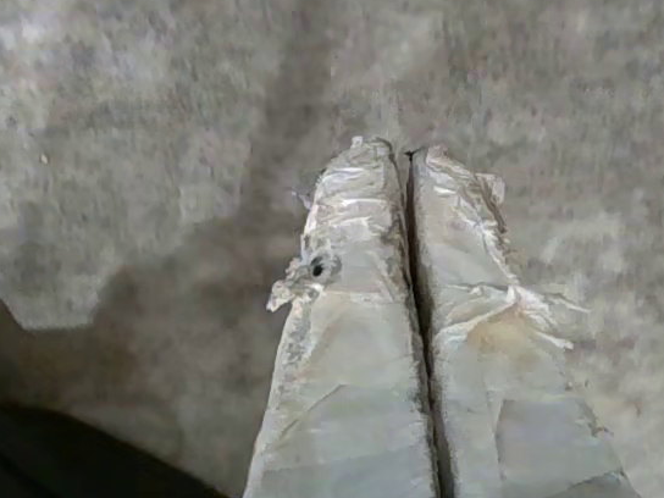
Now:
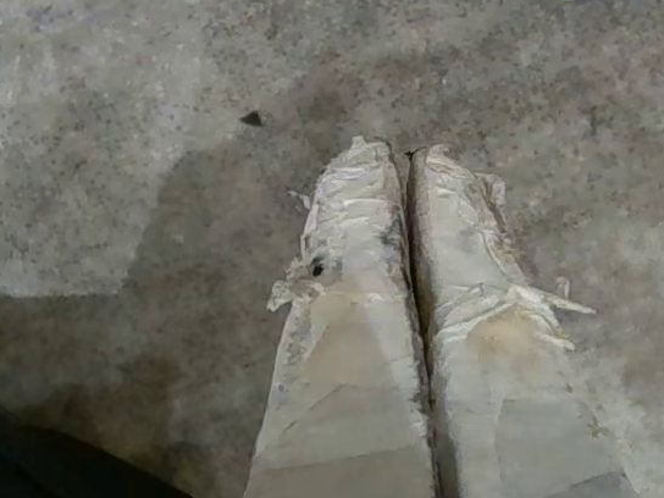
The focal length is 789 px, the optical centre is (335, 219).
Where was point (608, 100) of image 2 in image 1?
out of view
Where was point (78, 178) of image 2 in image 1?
out of view
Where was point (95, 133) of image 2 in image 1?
out of view
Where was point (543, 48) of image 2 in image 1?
out of view
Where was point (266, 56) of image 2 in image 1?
out of view
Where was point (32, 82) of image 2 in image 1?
out of view
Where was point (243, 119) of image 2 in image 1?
out of view
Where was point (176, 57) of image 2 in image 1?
out of view
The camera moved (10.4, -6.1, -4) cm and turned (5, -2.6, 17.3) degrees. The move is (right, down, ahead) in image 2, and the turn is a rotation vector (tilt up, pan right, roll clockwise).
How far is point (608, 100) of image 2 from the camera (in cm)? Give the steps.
Same point in image 1: out of view, so can't triangulate
Depth by eye ≈ 50.3 cm
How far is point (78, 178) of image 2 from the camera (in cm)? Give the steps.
Same point in image 1: out of view, so can't triangulate
Depth by eye ≈ 53.2 cm
